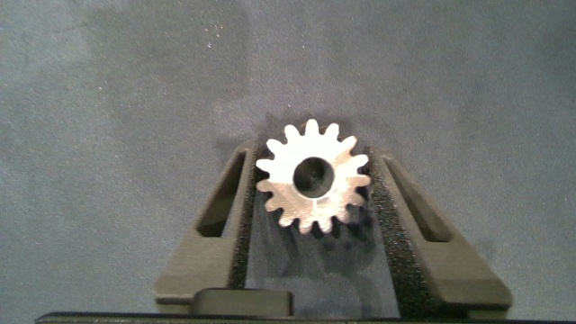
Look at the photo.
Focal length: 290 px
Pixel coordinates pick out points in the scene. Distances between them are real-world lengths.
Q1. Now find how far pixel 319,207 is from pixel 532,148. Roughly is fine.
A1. 110 mm.

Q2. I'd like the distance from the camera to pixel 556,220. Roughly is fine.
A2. 141 mm.

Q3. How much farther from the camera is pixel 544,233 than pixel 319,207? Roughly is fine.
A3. 29 mm.

